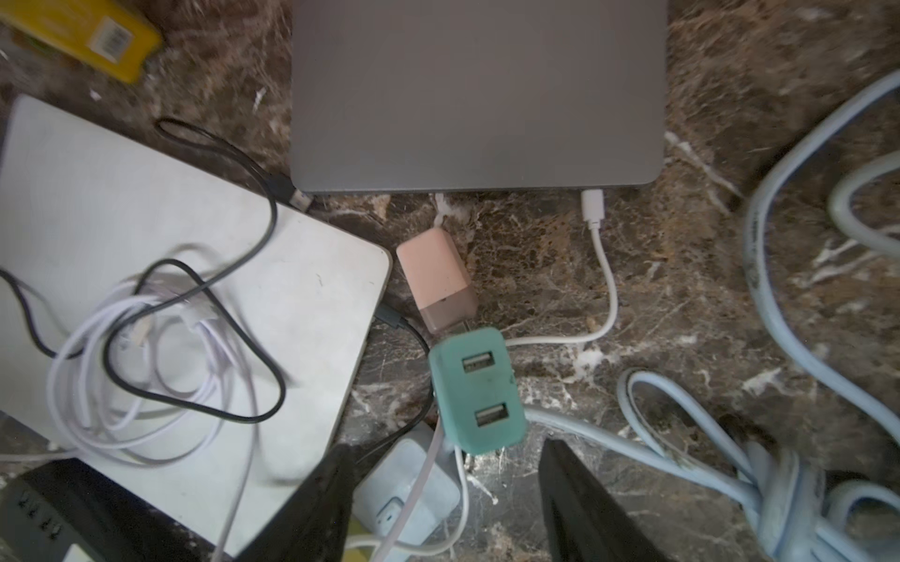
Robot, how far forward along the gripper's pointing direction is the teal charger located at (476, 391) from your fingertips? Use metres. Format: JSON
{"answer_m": 0.048}
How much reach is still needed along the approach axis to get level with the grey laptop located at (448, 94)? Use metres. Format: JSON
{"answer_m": 0.143}
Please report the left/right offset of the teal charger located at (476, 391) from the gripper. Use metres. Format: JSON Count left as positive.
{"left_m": -0.012}
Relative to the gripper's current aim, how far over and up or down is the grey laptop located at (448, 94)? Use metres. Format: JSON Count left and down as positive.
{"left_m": 0.002, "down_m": -0.095}
